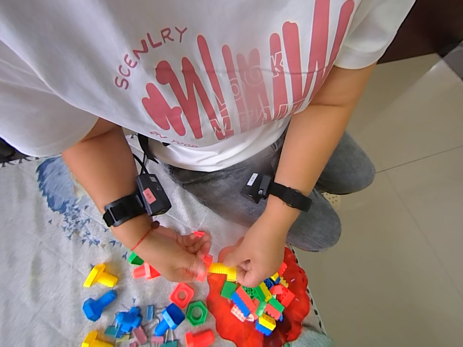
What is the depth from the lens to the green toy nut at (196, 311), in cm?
43.2
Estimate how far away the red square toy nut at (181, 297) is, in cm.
44.9
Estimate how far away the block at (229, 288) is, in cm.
45.0
